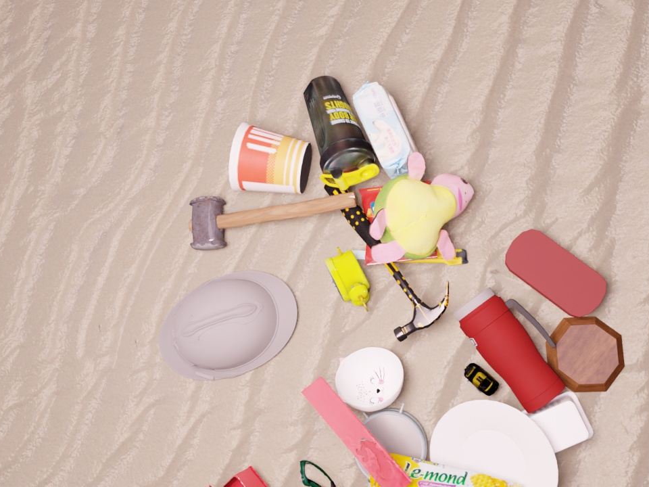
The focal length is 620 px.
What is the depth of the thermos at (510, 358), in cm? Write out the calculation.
Edges: (470, 300), (549, 402)
Actual size across the line of sight ≈ 21.1 cm
Apparent size = √((549 - 470)² + (402 - 300)²) = 129 px
Distance = focal length × actual size / apparent size = 620 × 21.1 / 129 = 101.4 cm
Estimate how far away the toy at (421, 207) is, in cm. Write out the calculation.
Edges: (418, 152), (418, 259)
Actual size across the line of sight ≈ 17.6 cm
Apparent size = 259 - 152 = 107 px
Distance = focal length × actual size / apparent size = 620 × 17.6 / 107 = 102.0 cm
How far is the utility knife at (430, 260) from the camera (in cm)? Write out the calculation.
Edges: (353, 256), (467, 257)
Actual size across the line of sight ≈ 20.3 cm
Apparent size = √((467 - 353)² + (257 - 256)²) = 114 px
Distance = focal length × actual size / apparent size = 620 × 20.3 / 114 = 110.4 cm
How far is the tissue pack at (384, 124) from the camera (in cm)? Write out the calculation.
Edges: (364, 83), (406, 172)
Actual size across the line of sight ≈ 17.1 cm
Apparent size = √((406 - 364)² + (172 - 83)²) = 98 px
Distance = focal length × actual size / apparent size = 620 × 17.1 / 98 = 108.2 cm
